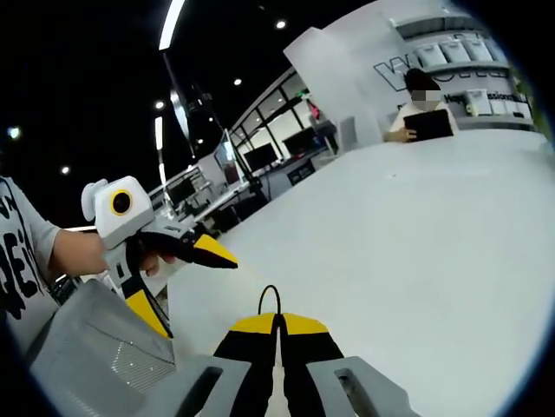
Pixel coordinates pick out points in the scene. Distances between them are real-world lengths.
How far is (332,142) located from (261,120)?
2146mm

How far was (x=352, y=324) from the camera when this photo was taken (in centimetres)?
14.3

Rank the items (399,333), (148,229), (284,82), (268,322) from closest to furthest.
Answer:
(268,322)
(399,333)
(148,229)
(284,82)

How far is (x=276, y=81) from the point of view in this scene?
2.57 metres

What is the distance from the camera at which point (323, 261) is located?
10.00 inches

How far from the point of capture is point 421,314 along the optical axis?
10.9cm

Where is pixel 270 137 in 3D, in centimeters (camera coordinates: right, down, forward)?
(-18.5, -182.0, 371.3)

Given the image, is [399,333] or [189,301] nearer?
[399,333]

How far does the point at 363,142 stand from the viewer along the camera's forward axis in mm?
1929

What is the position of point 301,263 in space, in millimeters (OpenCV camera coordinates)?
(34, 66, 276)

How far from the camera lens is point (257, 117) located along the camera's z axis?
143.12 inches

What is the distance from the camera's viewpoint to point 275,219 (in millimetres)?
523

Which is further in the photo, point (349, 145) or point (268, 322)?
point (349, 145)

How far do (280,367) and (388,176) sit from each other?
467mm

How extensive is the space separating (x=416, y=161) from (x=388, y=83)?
1992 mm

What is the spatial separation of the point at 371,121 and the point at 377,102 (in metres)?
0.27

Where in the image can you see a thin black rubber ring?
[269, 298]

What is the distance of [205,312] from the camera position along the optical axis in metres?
0.26
